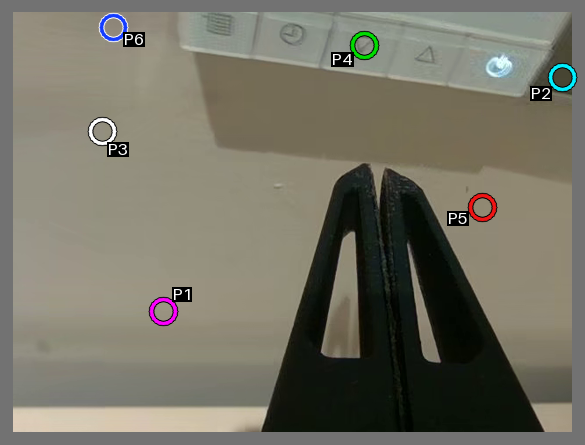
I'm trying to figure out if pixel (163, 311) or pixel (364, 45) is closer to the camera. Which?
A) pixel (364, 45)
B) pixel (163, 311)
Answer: A
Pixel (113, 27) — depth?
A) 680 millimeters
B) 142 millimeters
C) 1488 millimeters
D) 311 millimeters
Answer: B
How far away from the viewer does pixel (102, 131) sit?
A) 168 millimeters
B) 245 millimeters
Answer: A
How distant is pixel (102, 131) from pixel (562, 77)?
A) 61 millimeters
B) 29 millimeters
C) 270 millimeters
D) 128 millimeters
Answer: D
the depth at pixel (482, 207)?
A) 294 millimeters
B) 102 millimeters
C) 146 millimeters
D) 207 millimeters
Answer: D
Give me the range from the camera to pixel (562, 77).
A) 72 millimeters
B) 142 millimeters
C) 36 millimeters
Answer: B
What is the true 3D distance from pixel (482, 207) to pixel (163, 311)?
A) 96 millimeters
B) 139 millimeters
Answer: B
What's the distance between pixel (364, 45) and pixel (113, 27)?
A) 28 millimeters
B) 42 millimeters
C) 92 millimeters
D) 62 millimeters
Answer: D
